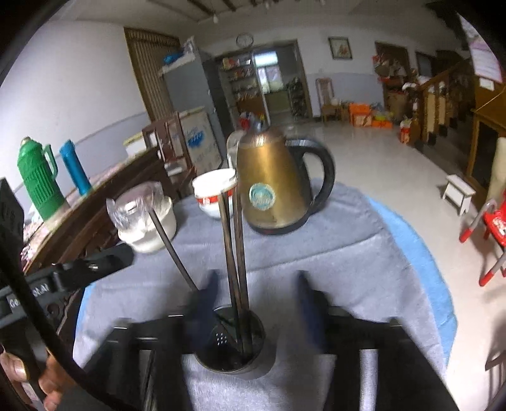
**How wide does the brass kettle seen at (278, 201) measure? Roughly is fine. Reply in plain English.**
The brass kettle seen at (278, 201) is roughly 20 centimeters across.

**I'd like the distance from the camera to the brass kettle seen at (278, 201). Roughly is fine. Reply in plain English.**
Along the camera's viewing axis, the brass kettle seen at (278, 201) is 37 centimeters out.

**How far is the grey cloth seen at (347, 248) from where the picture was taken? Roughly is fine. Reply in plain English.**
Relative to the camera, the grey cloth seen at (347, 248) sits at a depth of 35 centimeters.

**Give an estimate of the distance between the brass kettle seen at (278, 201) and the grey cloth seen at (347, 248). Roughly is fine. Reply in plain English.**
Measured in 3D, the distance from the brass kettle seen at (278, 201) to the grey cloth seen at (347, 248) is 16 centimeters.

